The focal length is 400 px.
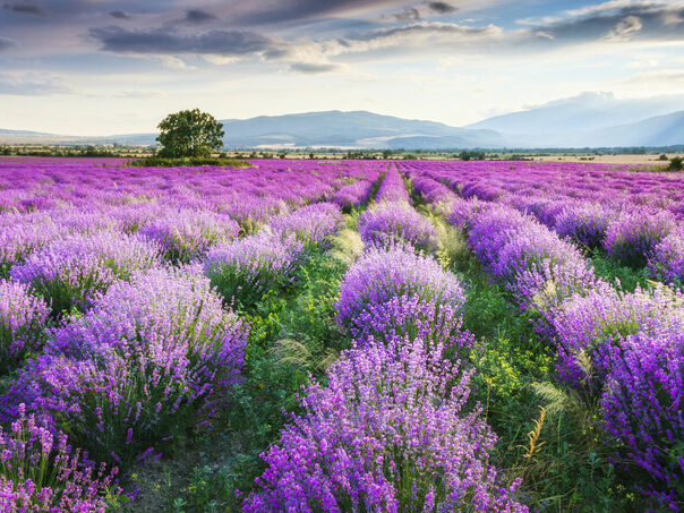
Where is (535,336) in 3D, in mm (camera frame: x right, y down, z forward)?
(1764, 735, 3680)

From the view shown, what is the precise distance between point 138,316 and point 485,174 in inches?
961

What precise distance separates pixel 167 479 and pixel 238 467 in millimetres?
394

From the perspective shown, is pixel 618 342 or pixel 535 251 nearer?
pixel 618 342

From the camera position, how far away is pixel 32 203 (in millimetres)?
9843

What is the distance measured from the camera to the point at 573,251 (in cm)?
498

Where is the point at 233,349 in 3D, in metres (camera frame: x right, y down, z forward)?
(-0.82, 0.70, 3.02)

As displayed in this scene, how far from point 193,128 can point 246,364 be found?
5546 centimetres

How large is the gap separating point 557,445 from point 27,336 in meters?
4.03

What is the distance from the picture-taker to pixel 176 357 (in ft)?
8.43

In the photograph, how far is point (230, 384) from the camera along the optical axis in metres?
2.88

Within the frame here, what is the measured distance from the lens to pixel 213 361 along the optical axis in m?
2.85

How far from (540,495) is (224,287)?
11.6 feet

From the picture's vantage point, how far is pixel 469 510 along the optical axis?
157 centimetres

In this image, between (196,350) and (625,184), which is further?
(625,184)

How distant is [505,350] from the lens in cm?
347

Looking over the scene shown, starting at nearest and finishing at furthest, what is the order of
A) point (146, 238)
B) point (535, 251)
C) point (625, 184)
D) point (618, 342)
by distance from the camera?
point (618, 342) → point (535, 251) → point (146, 238) → point (625, 184)

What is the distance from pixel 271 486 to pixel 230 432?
87cm

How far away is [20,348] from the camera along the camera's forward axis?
125 inches

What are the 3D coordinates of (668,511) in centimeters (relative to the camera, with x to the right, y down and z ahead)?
(155, 121, 193)

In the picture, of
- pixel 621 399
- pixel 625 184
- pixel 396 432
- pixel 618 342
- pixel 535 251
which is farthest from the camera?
pixel 625 184

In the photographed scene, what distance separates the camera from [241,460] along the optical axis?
2353 mm

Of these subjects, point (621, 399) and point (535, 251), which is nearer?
point (621, 399)
